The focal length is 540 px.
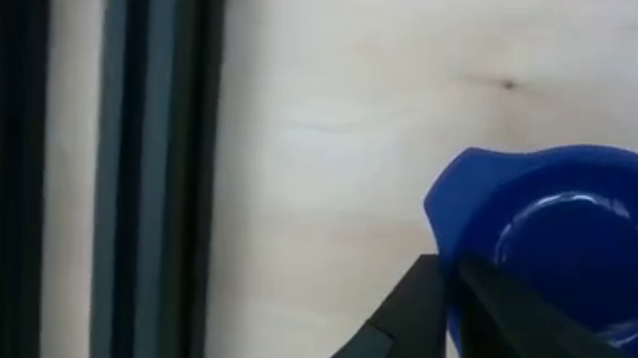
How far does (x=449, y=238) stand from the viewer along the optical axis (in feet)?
0.336

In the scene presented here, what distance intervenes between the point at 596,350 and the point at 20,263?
0.145m

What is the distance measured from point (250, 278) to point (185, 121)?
0.042 metres

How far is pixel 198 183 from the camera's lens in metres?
0.140

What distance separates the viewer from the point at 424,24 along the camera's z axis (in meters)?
0.125

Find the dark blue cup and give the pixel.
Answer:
(612, 270)

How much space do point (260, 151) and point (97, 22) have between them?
0.180 ft

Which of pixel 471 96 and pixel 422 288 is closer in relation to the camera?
pixel 422 288

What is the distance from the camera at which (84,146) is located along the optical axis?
0.496 ft

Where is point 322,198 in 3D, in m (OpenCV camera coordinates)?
(0.001, 0.005, 0.133)

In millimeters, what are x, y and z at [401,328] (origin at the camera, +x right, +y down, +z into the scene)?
(11, 20, 71)

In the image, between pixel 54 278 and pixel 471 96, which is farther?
pixel 54 278

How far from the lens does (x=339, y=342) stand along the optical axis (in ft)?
0.433

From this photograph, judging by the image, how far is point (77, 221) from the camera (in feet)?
0.500

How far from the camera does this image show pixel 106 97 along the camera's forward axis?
13.6 centimetres

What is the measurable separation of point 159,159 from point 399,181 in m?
0.056

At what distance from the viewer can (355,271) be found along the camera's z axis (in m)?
0.130

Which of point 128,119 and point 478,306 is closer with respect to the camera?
point 478,306
